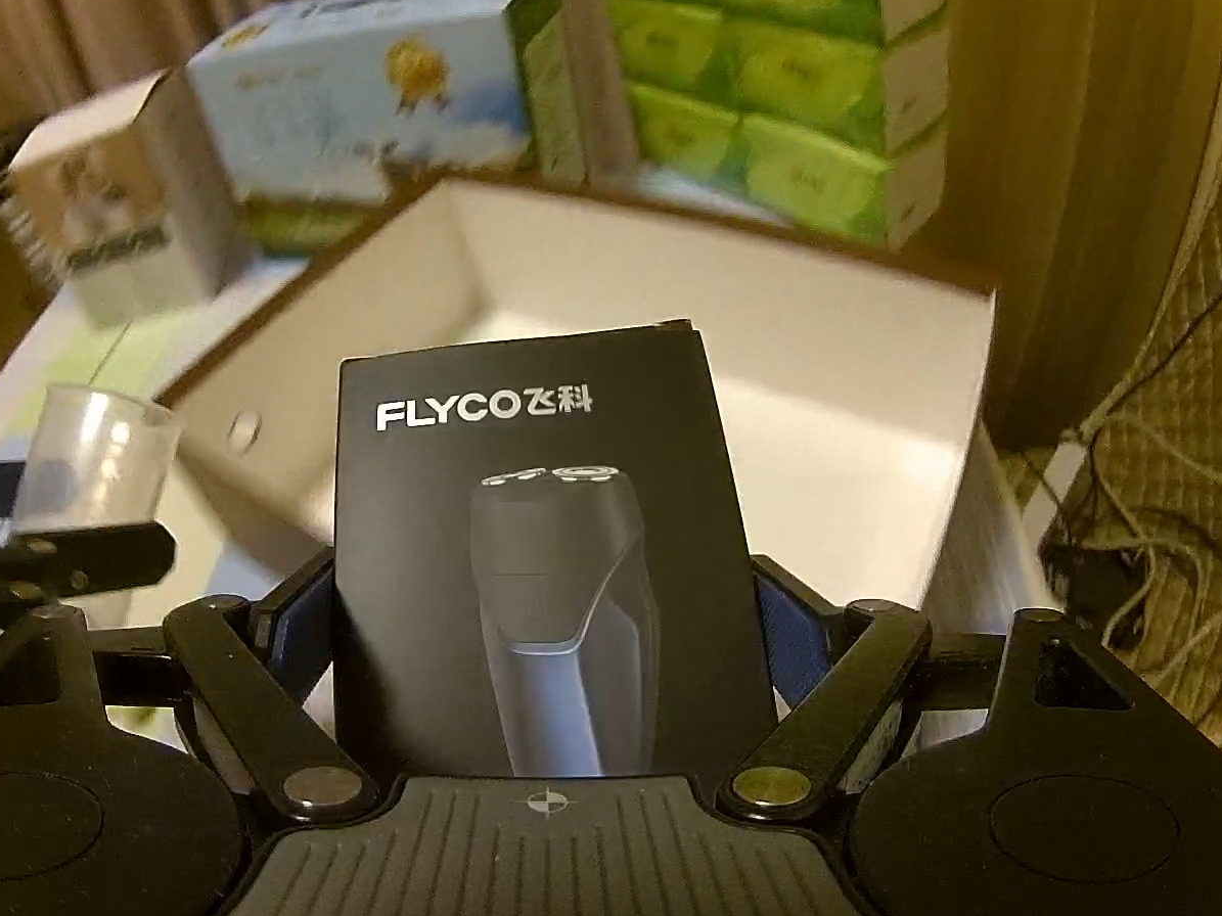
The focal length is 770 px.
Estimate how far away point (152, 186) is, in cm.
54.0
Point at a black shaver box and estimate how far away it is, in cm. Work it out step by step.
Location: (539, 545)
Edges: (337, 583), (746, 554)
Span in pixels = sqrt((746 - 337)^2 + (583 - 554)^2) = 410 px
Physical span ≈ 6.8 cm
Distance from the camera = focal length * physical span / span in pixels = 770 * 6.8 / 410 = 12.8 cm
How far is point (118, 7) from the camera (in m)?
1.258
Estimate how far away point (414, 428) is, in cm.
13.7
